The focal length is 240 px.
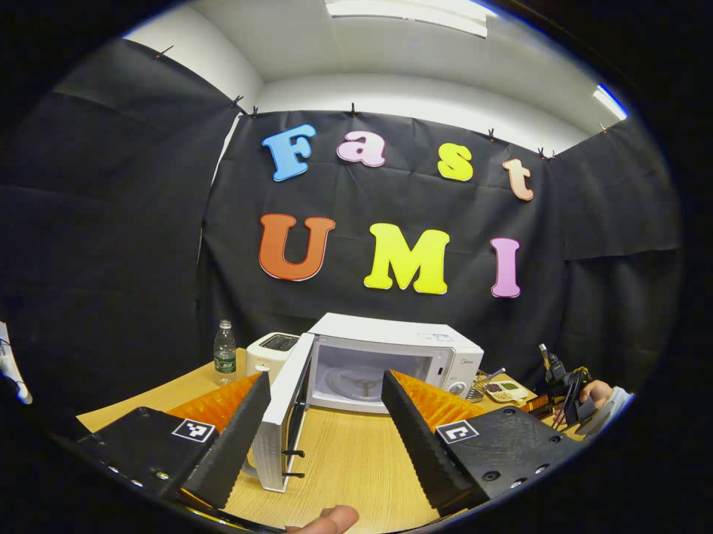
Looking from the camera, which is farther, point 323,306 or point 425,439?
point 323,306

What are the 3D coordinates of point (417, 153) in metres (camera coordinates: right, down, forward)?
(0.293, -0.588, 0.948)

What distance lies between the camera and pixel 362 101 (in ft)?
3.21

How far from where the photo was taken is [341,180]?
92.6 cm

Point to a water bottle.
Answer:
(224, 353)

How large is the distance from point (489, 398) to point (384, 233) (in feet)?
2.54

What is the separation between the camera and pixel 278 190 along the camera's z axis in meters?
0.90

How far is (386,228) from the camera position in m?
0.91

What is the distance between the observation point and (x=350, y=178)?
928 millimetres

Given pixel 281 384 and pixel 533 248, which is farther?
pixel 533 248

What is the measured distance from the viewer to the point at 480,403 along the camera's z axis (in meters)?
0.52

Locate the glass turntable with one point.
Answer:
(360, 382)

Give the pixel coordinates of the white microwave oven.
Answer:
[396,360]

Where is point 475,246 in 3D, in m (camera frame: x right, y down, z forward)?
(0.496, -0.096, 0.895)

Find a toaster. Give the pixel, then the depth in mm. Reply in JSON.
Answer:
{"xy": [270, 354], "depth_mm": 470}

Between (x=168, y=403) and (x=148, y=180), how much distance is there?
781mm

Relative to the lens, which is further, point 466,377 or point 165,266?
point 165,266

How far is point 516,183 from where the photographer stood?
0.91m

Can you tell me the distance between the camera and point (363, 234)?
2.967 feet

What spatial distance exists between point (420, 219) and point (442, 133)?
0.57 m

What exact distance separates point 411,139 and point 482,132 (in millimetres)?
484
